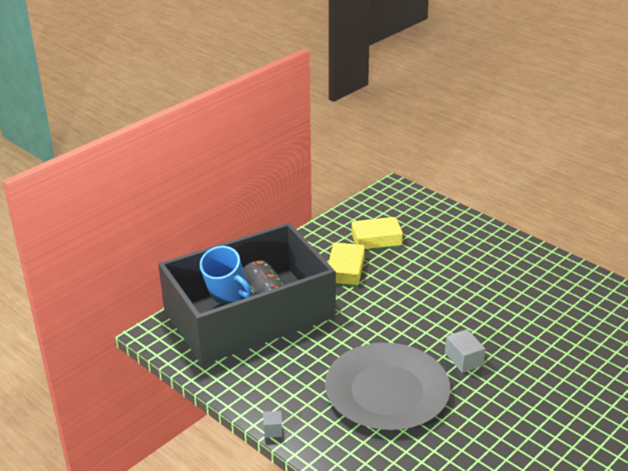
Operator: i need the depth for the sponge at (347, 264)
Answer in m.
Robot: The depth is 2.09m.
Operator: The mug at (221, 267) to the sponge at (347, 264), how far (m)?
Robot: It comes to 0.28m.
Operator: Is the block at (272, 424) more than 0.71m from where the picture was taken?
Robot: yes
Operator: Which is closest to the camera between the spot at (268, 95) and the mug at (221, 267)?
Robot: That would be the mug at (221, 267).
